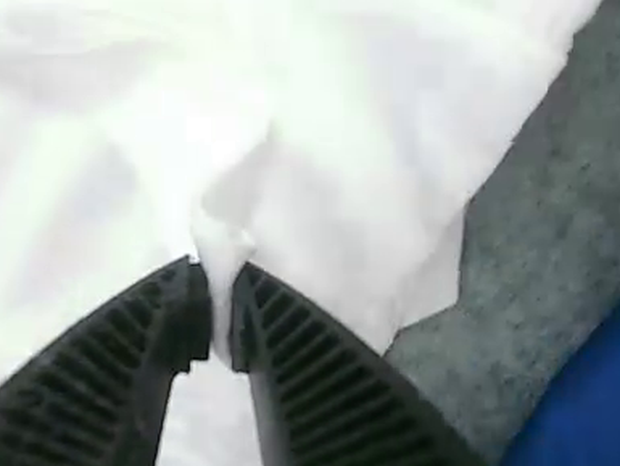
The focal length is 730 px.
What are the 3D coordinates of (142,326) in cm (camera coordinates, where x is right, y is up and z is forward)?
(-2.5, -1.4, 11.1)

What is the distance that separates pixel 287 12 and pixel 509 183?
0.230 ft

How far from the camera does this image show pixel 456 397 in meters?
0.207

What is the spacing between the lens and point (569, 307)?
199mm

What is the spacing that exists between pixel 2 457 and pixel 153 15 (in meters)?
0.105

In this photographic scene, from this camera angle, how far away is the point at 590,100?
18.0 centimetres

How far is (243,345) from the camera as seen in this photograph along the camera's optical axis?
0.117 metres

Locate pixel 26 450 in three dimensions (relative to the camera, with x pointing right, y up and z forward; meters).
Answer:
(-0.033, -0.025, 0.086)

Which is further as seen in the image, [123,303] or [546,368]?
[546,368]

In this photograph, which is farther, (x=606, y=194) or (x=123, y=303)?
(x=606, y=194)

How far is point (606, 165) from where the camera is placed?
18.6cm

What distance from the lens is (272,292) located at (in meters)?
0.120

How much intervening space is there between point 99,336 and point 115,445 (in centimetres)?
2.2

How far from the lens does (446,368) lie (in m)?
0.203

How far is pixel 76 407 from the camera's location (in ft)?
0.303

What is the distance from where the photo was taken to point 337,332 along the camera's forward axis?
0.110 meters

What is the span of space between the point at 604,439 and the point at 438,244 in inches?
2.50

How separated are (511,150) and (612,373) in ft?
0.198

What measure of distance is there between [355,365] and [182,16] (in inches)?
3.66

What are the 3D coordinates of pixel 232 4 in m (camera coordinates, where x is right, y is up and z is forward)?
(-0.017, 0.051, 0.159)

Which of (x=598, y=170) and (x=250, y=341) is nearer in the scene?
(x=250, y=341)
